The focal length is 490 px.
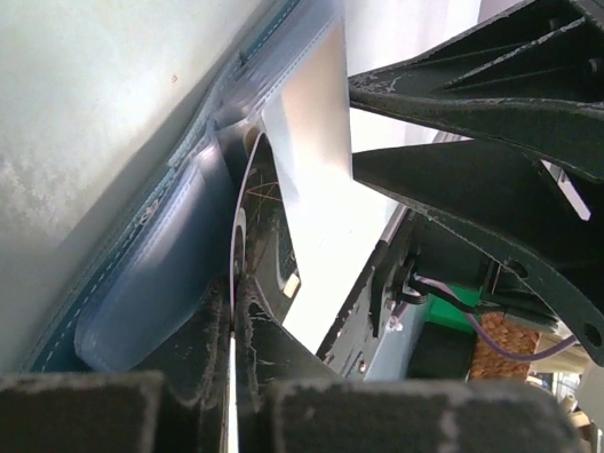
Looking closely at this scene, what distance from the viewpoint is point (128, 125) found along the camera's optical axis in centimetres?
10.6

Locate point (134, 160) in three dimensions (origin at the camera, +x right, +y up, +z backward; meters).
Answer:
(-0.039, 0.015, -0.110)

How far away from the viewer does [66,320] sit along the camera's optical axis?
0.098 metres

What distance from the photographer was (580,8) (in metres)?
0.168

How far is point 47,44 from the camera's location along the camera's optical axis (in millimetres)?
82

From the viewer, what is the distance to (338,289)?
1.003ft

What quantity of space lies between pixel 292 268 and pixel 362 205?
12.9 centimetres

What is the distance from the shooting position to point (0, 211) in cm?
8.1

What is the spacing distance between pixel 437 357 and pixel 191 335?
743 mm

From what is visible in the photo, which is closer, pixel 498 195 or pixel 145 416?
pixel 145 416

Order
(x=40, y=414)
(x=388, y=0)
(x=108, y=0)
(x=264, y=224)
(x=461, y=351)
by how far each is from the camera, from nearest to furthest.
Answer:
(x=40, y=414), (x=108, y=0), (x=264, y=224), (x=388, y=0), (x=461, y=351)

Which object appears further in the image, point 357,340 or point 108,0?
point 357,340

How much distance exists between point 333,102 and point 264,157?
43 mm

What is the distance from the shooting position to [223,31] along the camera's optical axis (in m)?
0.130

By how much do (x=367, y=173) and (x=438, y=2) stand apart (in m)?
0.213

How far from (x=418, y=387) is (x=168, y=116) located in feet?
0.328

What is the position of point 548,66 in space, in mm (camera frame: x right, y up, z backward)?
(81, 53, -173)

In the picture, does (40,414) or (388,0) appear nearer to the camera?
(40,414)

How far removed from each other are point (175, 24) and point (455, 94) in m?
0.104

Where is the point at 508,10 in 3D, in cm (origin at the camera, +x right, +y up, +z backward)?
(7.2, 7.6, -18.3)

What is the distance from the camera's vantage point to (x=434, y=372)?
0.763 metres

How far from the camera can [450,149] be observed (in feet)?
0.723

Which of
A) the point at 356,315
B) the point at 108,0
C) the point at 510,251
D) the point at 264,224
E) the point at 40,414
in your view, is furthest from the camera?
the point at 356,315
